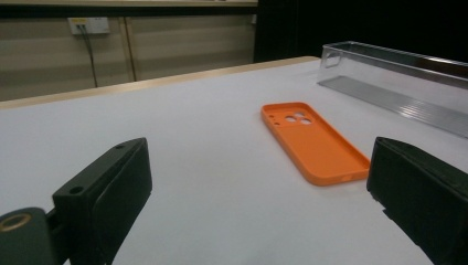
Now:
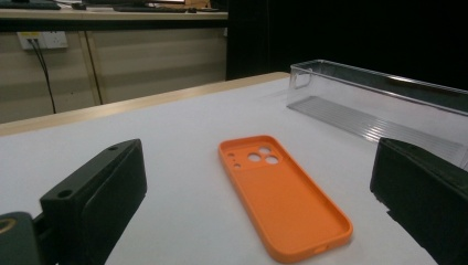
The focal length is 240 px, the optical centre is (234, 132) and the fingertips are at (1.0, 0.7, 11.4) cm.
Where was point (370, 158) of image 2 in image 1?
[395, 126]
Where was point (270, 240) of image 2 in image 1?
[307, 167]
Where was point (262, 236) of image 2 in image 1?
[300, 167]
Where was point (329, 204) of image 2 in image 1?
[354, 152]
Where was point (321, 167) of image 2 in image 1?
[349, 129]
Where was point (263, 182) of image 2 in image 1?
[299, 135]
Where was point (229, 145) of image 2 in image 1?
[270, 108]
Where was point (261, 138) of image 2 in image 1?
[297, 104]
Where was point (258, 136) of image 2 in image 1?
[295, 102]
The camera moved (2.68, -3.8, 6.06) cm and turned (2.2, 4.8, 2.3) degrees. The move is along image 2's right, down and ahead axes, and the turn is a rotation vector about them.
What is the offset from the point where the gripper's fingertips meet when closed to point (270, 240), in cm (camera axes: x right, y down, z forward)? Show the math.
In image 1: (307, 167)
Lens distortion: small
Corrected for the turn = (307, 167) rotated by (-2.2, -4.8, -2.3) degrees = (287, 173)
Parallax in y = 173 - 240 = -67 px
Pixels from centre = 173 - 132 = 41 px
Depth = (focal length * move down - pixels from centre * move ahead) / parallax = (240 * (-3.8) - 41 * 6.06) / (-67) = (-912 - 248.46) / (-67) = -1160.46 / (-67) = 17.3 cm
Right of the camera = (x - centre x) * depth / focal length = (270 - 234) * 17.3 / 240 = 2.6 cm
Down from the camera = (y - centre y) * depth / focal length = (240 - 132) * 17.3 / 240 = 7.8 cm
Offset = (right, down, depth) - fingertips = (2.6, 7.8, 17.3) - (1.0, 0.7, 11.4) = (1.6, 7.1, 5.9) cm
Would the fingertips close on that exact spot? no
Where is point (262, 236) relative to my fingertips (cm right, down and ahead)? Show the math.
In image 1: (300, 167)
Lens distortion: small
Corrected for the turn = (300, 167) rotated by (-2.2, -4.8, -2.3) degrees = (281, 173)
Parallax in y = 173 - 236 = -63 px
Pixels from centre = 173 - 132 = 41 px
Depth = (focal length * move down - pixels from centre * move ahead) / parallax = (240 * (-3.8) - 41 * 6.06) / (-63) = (-912 - 248.46) / (-63) = -1160.46 / (-63) = 18.4 cm
Right of the camera = (x - centre x) * depth / focal length = (262 - 234) * 18.4 / 240 = 2.1 cm
Down from the camera = (y - centre y) * depth / focal length = (236 - 132) * 18.4 / 240 = 8.0 cm
Offset = (right, down, depth) - fingertips = (2.1, 8.0, 18.4) - (1.0, 0.7, 11.4) = (1.1, 7.3, 7.0) cm
Would the fingertips close on that exact spot? no
